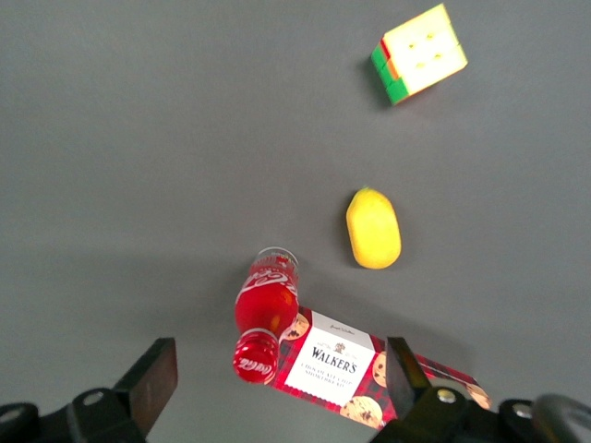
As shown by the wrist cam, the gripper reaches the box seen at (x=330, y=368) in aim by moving down.
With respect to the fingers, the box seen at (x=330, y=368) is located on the right.
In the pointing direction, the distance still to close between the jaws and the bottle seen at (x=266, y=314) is 103mm.
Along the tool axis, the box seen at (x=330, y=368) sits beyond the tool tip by 208mm.
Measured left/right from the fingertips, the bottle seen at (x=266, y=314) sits 15mm left.
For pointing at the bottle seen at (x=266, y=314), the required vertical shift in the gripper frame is down.
